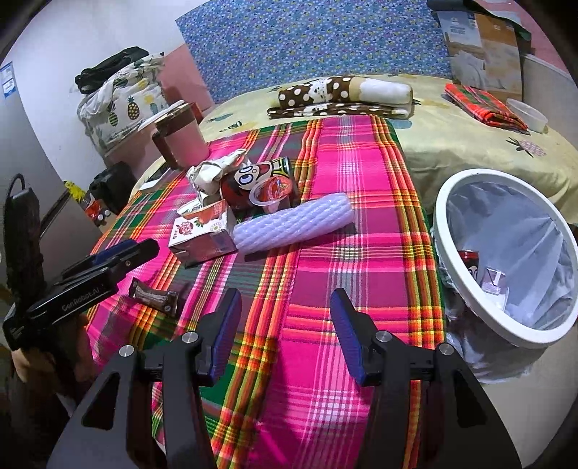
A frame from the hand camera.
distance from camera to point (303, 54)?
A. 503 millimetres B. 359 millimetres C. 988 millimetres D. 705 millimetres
C.
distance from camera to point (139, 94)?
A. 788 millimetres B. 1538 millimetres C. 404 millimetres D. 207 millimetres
A.
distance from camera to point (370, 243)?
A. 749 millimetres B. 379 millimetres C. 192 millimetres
C.
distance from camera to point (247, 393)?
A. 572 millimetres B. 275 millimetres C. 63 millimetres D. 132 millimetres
D.
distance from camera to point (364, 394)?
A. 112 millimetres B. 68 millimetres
A.
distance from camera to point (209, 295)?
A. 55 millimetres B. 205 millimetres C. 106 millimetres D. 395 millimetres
B.
